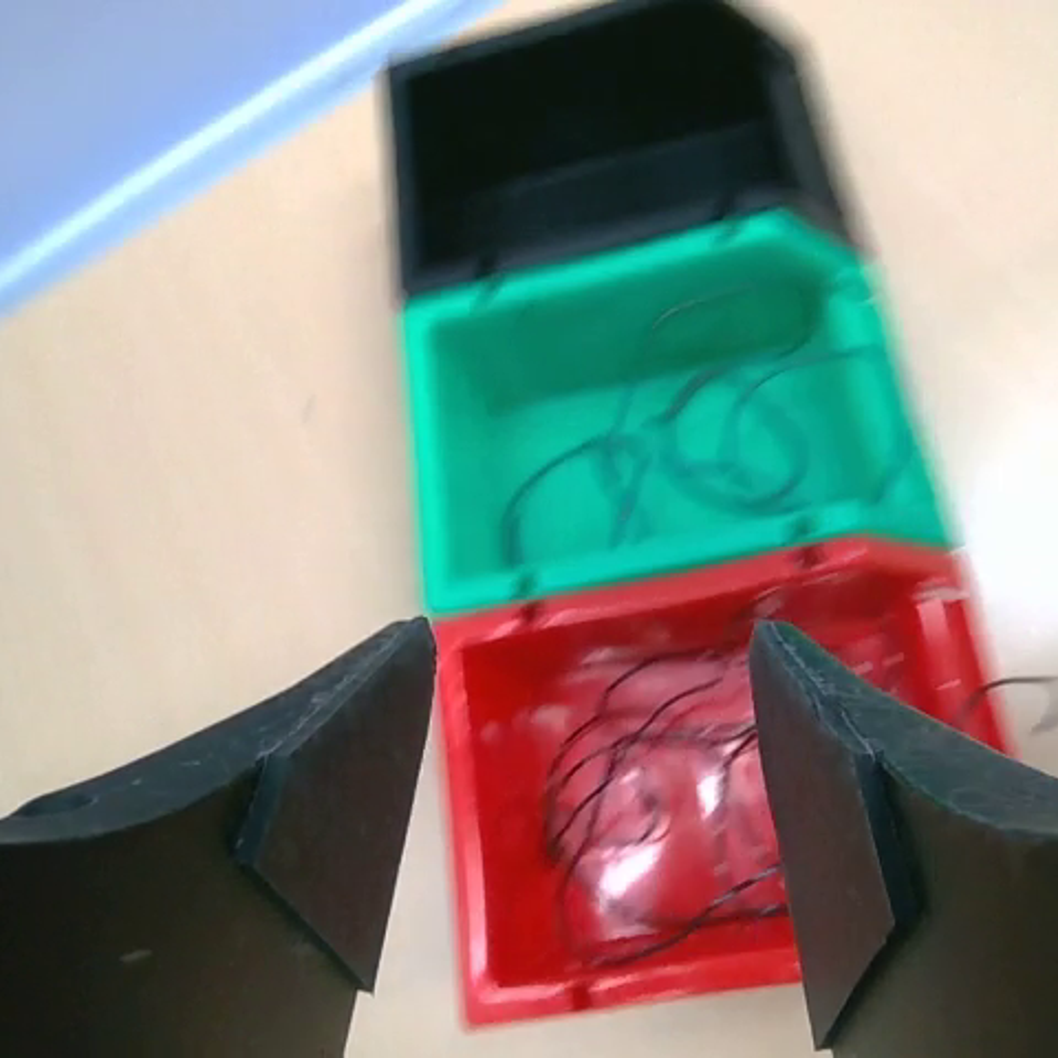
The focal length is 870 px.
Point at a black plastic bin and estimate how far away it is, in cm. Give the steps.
Location: (620, 122)
Endpoints: (395, 161), (809, 111)
Apparent size = sqrt((809 - 395)**2 + (161 - 111)**2) = 417 px
True size ~ 17.0 cm
Distance from the camera = focal length * true size / apparent size = 870 * 17.0 / 417 = 35.5 cm
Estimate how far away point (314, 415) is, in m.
0.405
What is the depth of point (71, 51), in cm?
41.6
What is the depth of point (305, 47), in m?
0.471
